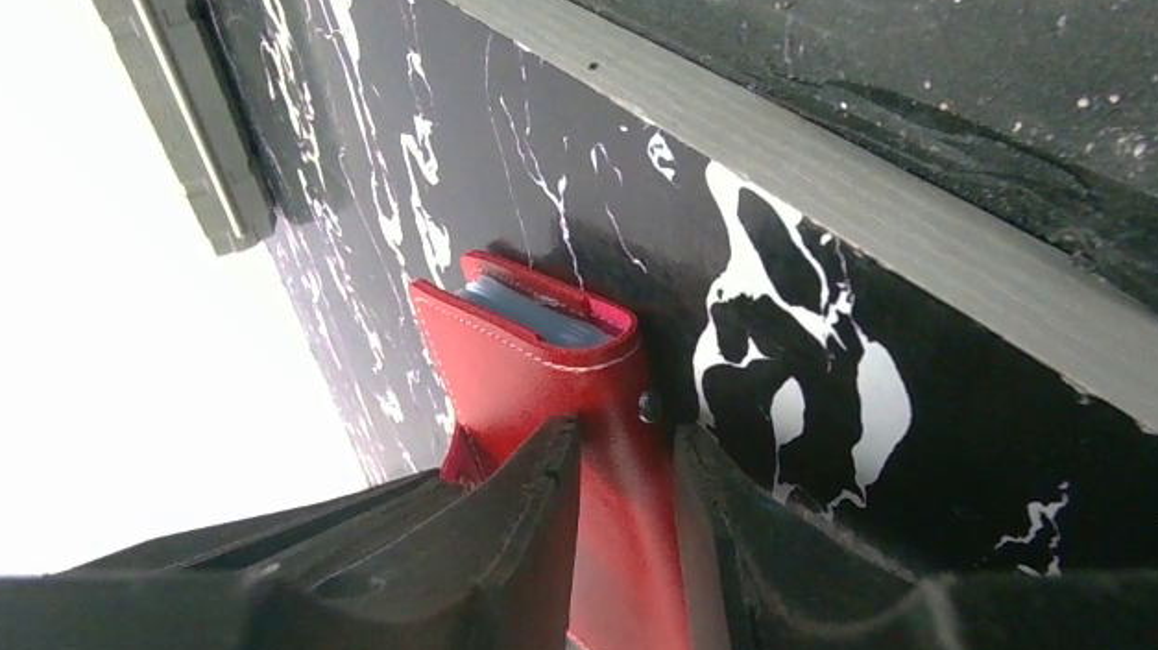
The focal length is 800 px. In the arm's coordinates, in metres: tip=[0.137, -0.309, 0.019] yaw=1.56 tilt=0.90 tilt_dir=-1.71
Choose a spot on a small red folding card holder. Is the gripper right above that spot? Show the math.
Small red folding card holder: at (523, 381)
Going straight down, the gripper lands at: (624, 436)
Offset right in the image ≈ -0.022 m
Offset up in the image ≈ 0.002 m
Image right, in the arm's axes = (cos(yaw), sin(yaw)) = (cos(1.56), sin(1.56)) = (0.011, 1.000)
Image up, in the arm's axes = (-sin(yaw), cos(yaw)) = (-1.000, 0.011)
Move = offset right · image right + offset up · image up = -0.022 · (0.011, 1.000) + 0.002 · (-1.000, 0.011) = (-0.002, -0.022) m
Target = tip + move = (0.137, -0.309) + (-0.002, -0.022) = (0.135, -0.331) m
Distance to move = √((-0.002)² + (-0.022)²) = 0.022 m
Lined up (within 0.02 m)? 0.022 ≥ 0.02, so no
